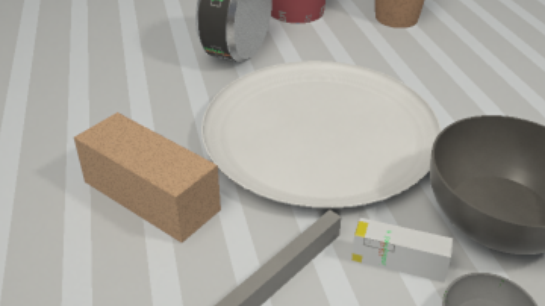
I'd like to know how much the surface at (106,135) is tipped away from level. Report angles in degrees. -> 0°
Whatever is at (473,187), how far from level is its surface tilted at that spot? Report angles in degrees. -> 1°
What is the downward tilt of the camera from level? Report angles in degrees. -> 40°
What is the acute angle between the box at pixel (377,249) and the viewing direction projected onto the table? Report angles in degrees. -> 71°
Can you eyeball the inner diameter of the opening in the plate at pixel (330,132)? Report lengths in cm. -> 17.4 cm
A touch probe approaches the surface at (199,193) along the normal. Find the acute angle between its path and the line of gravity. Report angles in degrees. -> 90°
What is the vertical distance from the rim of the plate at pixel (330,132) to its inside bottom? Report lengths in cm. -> 1.0 cm
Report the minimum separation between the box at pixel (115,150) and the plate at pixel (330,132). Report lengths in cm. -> 1.6 cm
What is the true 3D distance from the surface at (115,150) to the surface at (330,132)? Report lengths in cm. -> 15.6 cm
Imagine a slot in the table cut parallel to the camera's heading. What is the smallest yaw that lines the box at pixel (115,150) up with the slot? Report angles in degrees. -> 52°
